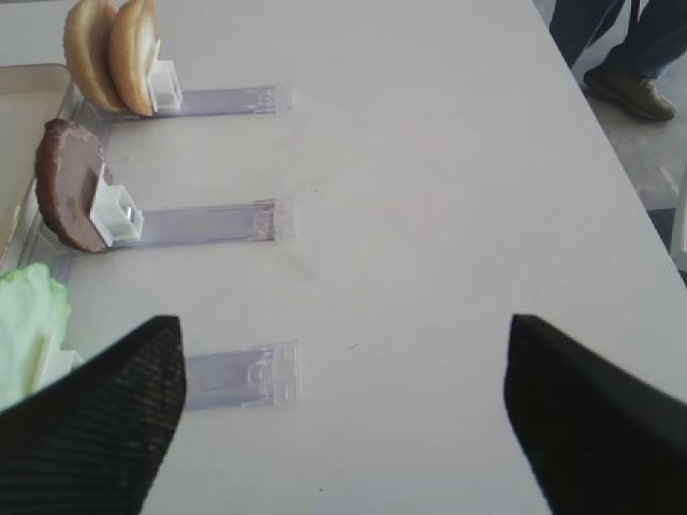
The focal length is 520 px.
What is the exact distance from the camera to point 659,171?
5.075 ft

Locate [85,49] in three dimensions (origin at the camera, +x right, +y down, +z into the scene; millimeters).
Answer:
(-203, -148, 410)

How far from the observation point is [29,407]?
0.263ft

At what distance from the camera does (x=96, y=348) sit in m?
0.343

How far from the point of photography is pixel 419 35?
22.08 inches

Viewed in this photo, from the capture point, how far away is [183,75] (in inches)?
20.51

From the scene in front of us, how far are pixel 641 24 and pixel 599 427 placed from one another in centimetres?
165.1

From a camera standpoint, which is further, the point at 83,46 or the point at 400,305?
the point at 83,46

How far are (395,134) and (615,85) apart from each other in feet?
5.033

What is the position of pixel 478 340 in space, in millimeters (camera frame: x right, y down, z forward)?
(87, 66, 347)

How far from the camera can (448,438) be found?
30.9 cm

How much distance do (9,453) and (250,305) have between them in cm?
29.9

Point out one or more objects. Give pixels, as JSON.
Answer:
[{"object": "clear racks", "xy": [203, 224]}]

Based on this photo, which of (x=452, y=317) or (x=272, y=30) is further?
(x=272, y=30)

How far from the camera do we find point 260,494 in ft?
0.956

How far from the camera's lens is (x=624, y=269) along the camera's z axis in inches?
14.96

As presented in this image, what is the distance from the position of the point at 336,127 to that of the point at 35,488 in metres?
0.430

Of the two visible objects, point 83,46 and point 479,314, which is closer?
point 479,314
